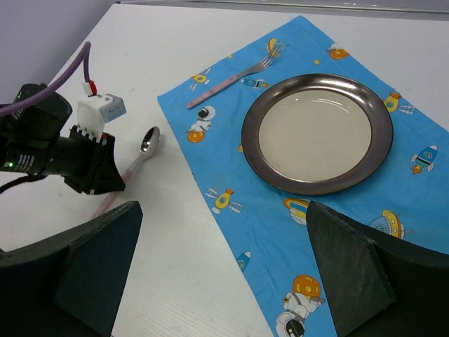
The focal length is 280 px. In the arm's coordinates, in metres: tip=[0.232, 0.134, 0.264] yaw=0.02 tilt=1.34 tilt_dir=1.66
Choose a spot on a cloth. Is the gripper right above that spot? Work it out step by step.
Cloth: at (280, 232)
Going straight down, the gripper lands at: (276, 269)
Error right in the picture ≈ 0.010 m
Error up in the picture ≈ 0.051 m
Picture right, in the arm's axes = (cos(yaw), sin(yaw)) = (cos(0.02), sin(0.02)) = (1.000, 0.020)
Picture up, in the arm's axes = (-sin(yaw), cos(yaw)) = (-0.020, 1.000)
Move = error right × picture right + error up × picture up = 0.010 × (1.000, 0.020) + 0.051 × (-0.020, 1.000) = (0.009, 0.051) m
Target = tip + move = (0.232, 0.134) + (0.009, 0.051) = (0.241, 0.185) m
Distance to move = √(0.009² + 0.051²) = 0.052 m
Lined up (within 0.02 m)? 0.052 ≥ 0.02, so no
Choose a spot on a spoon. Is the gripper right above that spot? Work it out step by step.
Spoon: at (145, 145)
Going straight down, the gripper lands at: (276, 269)
Error right in the picture ≈ -0.223 m
Error up in the picture ≈ 0.224 m
Picture right, in the arm's axes = (cos(yaw), sin(yaw)) = (cos(0.02), sin(0.02)) = (1.000, 0.020)
Picture up, in the arm's axes = (-sin(yaw), cos(yaw)) = (-0.020, 1.000)
Move = error right × picture right + error up × picture up = -0.223 × (1.000, 0.020) + 0.224 × (-0.020, 1.000) = (-0.227, 0.220) m
Target = tip + move = (0.232, 0.134) + (-0.227, 0.220) = (0.005, 0.354) m
Distance to move = √((-0.227)² + 0.220²) = 0.316 m
Lined up (within 0.02 m)? 0.316 ≥ 0.02, so no
